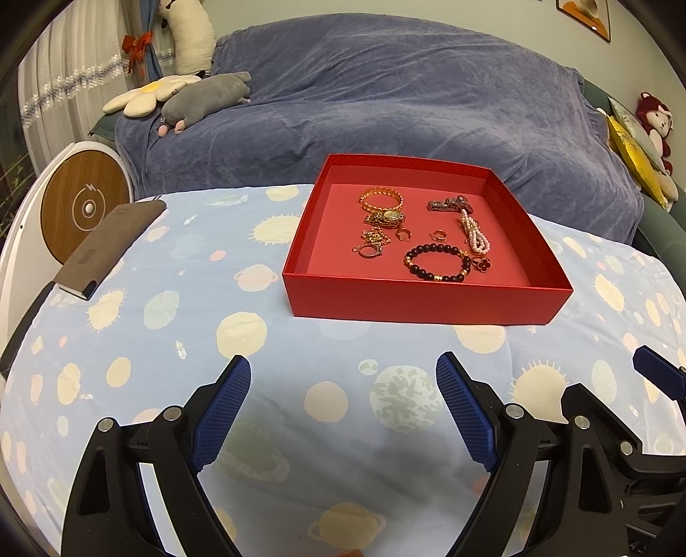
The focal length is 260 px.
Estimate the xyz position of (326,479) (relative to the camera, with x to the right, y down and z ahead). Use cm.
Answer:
(-1.1, 11.8, 13.3)

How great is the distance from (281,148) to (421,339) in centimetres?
74.0

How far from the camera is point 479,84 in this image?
76.9 cm

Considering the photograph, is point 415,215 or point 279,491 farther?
point 415,215

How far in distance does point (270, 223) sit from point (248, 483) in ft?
0.90

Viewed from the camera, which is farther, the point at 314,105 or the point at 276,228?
the point at 314,105

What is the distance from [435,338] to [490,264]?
116 millimetres

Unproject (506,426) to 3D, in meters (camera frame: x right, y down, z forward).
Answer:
(0.049, 0.042, 0.061)

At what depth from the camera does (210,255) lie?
0.889 ft

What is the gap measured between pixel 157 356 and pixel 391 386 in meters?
0.20

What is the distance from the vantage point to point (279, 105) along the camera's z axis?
82.0 cm

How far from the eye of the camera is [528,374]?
0.564 feet

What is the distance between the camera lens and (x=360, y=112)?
0.70m

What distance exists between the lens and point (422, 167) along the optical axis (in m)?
0.34

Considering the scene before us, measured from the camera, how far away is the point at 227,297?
0.23 metres

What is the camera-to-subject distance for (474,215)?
12.54 inches

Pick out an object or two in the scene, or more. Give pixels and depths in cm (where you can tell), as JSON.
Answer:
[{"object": "brown flat case", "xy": [109, 248]}, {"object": "shallow red box", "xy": [424, 300], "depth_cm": 18.6}, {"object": "dark beaded bracelet", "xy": [437, 261]}, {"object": "blue-grey cover", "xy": [386, 107], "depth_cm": 74.4}, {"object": "gold chain bracelet", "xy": [381, 197]}, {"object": "pearl strand", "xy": [473, 237]}]

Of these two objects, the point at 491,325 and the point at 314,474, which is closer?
the point at 314,474
